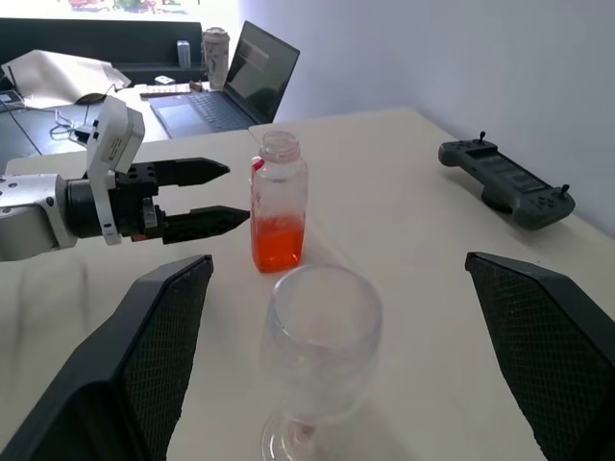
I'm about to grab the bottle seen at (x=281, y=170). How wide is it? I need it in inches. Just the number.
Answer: 2.2
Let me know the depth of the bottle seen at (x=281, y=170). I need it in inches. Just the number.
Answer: 14.2
